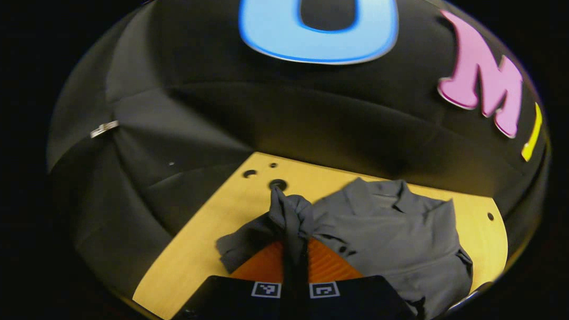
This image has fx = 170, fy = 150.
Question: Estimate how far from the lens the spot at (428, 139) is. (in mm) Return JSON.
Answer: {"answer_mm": 275}

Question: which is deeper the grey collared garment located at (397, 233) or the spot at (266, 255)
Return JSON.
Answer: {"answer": "grey collared garment located at (397, 233)"}

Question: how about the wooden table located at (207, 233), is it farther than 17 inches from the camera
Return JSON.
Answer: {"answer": false}

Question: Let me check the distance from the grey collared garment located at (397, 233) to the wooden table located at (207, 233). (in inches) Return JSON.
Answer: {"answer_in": 16.0}

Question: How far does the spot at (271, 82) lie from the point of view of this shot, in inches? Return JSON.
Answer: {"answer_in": 12.8}

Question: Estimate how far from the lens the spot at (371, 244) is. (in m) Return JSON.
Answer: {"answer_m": 0.261}

